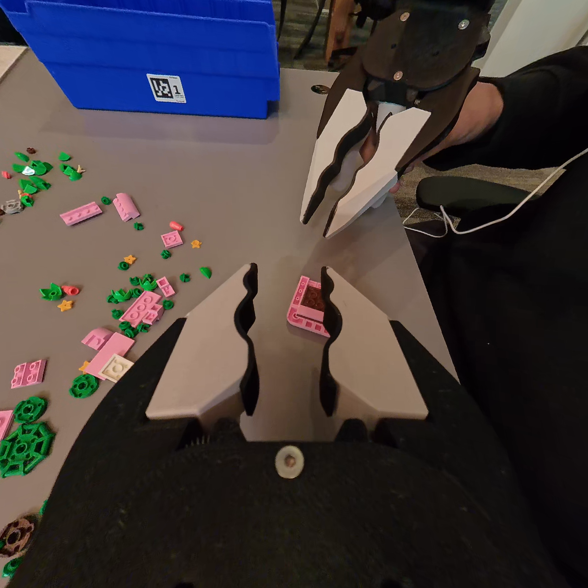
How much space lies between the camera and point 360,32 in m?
2.53

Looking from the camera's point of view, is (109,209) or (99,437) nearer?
(99,437)

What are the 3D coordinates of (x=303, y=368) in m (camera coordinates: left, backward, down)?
(-0.008, -0.194, 0.059)

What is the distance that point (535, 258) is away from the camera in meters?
0.19

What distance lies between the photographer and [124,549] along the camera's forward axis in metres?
0.04

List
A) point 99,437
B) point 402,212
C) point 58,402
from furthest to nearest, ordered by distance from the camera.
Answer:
point 402,212 → point 58,402 → point 99,437

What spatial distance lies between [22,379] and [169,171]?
9.57 inches

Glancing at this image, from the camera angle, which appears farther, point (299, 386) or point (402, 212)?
point (402, 212)

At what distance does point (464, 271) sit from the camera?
0.760 ft

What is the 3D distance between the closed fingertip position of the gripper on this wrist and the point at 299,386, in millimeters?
92

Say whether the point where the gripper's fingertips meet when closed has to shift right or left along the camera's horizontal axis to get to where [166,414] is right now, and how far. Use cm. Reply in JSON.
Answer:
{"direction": "left", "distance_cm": 3.2}

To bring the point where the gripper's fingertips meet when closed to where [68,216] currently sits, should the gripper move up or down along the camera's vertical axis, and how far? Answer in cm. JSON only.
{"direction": "up", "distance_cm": 6.1}

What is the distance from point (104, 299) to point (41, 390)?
0.07 m

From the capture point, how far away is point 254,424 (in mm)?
172

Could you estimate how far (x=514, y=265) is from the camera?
7.94 inches

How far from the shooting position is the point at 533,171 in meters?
1.56

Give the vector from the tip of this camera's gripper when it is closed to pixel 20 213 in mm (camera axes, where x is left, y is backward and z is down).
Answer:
(272, -93, -65)

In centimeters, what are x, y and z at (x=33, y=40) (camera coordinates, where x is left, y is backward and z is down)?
(29.0, -27.5, -28.3)

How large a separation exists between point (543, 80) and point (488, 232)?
0.464ft

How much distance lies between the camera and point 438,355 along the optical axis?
208mm

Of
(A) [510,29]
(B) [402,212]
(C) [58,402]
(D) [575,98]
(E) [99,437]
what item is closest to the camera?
(E) [99,437]

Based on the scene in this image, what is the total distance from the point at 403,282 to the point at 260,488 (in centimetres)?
23.2

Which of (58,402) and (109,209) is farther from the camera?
(109,209)

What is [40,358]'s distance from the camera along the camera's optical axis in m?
0.18

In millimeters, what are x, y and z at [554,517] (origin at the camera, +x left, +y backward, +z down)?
(-164, -155, 141)

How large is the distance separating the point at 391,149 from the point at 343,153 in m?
0.04

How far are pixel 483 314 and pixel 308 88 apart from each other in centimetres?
45.6
